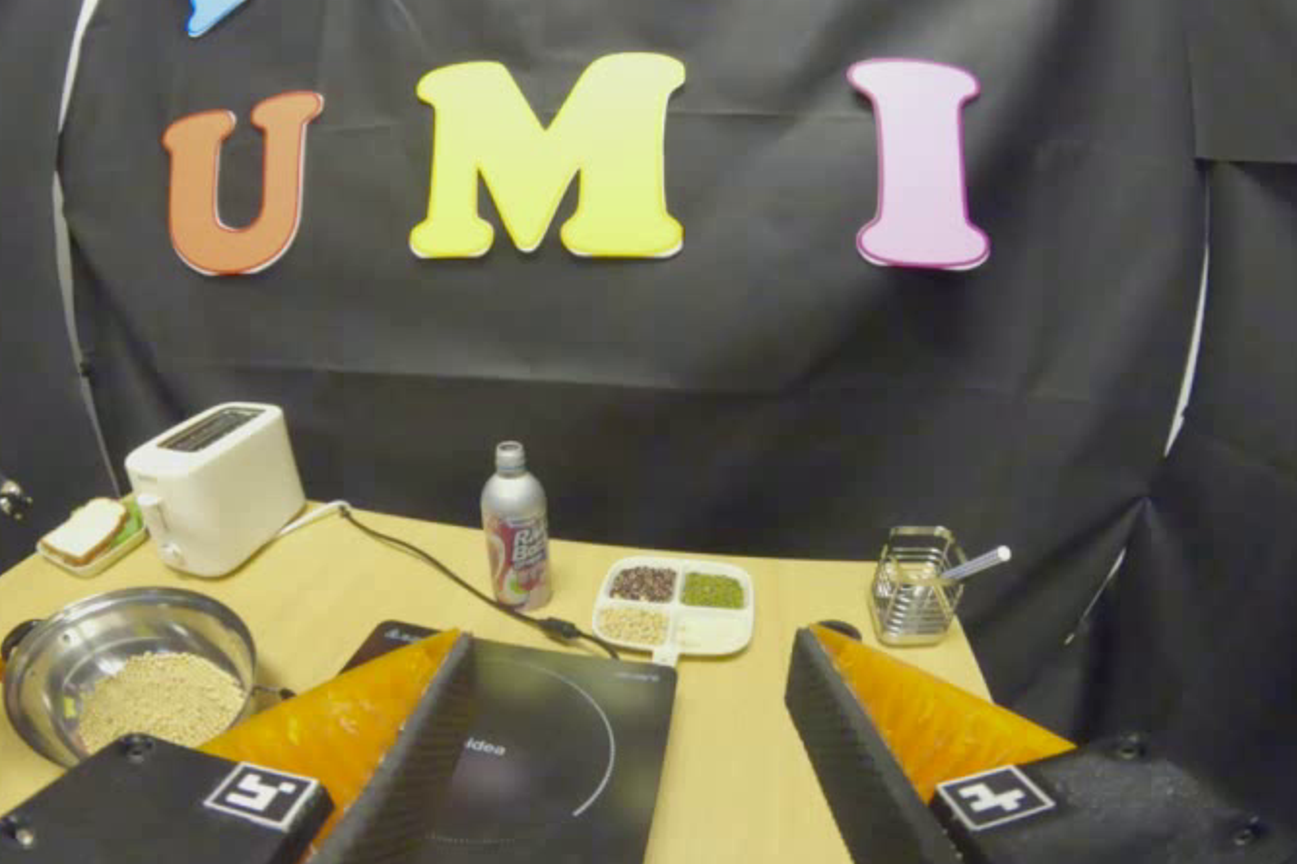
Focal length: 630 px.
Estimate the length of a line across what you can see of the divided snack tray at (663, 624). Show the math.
True size ≈ 16.2 cm
Edges: (596, 600), (753, 617)
Size in pixels = sqrt((753 - 596)^2 + (617 - 600)^2) = 158 px
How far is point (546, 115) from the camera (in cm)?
69.9
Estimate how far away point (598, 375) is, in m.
0.768
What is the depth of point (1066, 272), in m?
0.641
